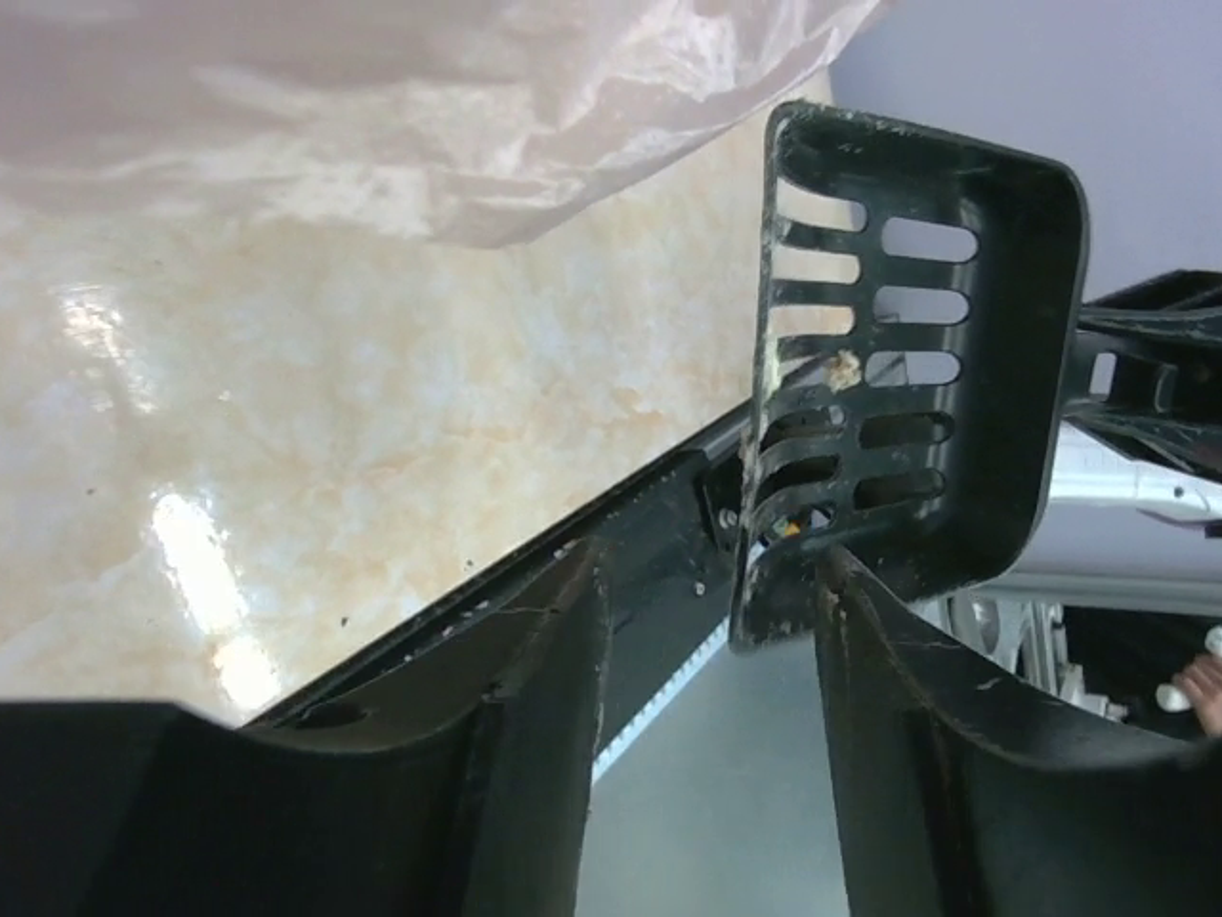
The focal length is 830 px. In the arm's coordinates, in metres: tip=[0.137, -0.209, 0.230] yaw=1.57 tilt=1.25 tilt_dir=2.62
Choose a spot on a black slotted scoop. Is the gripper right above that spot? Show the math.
Black slotted scoop: at (921, 272)
Going straight down, the gripper lands at: (158, 552)
Gap right in the image ≈ 0.049 m
Gap up in the image ≈ 0.064 m
Image right, in the arm's axes = (cos(yaw), sin(yaw)) = (cos(1.57), sin(1.57)) = (0.001, 1.000)
Image up, in the arm's axes = (-sin(yaw), cos(yaw)) = (-1.000, 0.001)
Move = gap right · image right + gap up · image up = 0.049 · (0.001, 1.000) + 0.064 · (-1.000, 0.001) = (-0.064, 0.049) m
New position = tip + move = (0.137, -0.209) + (-0.064, 0.049) = (0.073, -0.160) m
Distance to move = √((-0.064)² + 0.049²) = 0.081 m
Lined up (within 0.02 m)? 0.081 ≥ 0.02, so no
